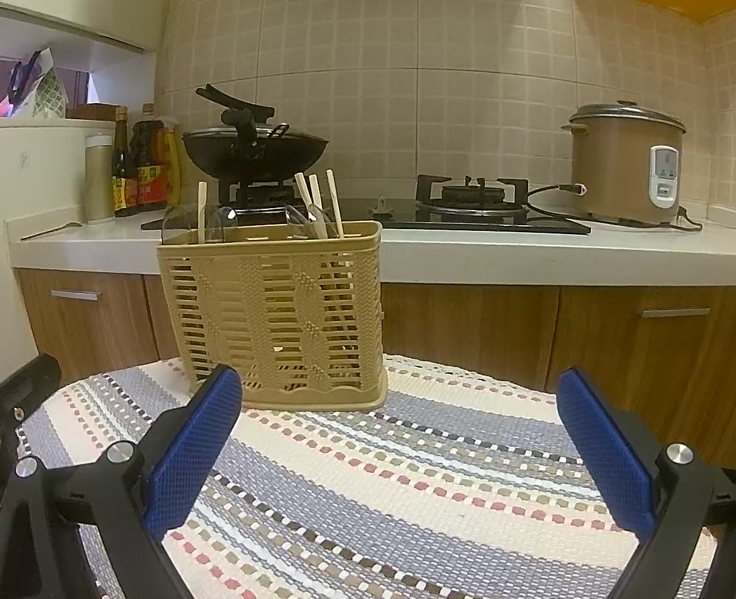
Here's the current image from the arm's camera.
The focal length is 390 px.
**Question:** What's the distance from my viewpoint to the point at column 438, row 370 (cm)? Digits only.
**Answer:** 37.3

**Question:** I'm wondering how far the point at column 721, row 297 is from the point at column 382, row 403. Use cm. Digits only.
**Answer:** 55.8

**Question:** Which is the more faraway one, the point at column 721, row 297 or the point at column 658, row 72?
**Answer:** point at column 658, row 72

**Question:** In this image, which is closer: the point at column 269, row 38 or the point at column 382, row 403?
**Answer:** point at column 382, row 403

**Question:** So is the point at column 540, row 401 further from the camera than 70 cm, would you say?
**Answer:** no

